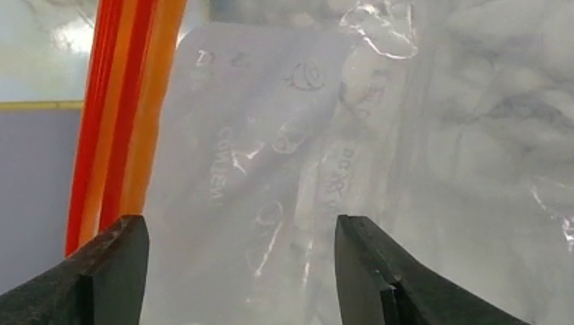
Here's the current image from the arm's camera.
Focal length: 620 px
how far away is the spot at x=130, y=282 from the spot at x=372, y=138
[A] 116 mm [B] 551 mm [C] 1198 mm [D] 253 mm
D

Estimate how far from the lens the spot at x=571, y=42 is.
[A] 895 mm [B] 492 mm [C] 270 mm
C

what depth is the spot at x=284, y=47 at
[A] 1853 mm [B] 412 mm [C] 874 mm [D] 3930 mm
B

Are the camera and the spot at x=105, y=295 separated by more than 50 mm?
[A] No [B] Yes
B

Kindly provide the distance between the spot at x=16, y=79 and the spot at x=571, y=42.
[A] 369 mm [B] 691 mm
A

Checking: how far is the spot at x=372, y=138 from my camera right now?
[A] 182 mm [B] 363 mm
B

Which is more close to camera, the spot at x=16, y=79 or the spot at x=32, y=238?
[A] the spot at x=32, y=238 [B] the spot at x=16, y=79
B

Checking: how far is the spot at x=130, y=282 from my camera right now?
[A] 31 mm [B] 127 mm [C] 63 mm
B

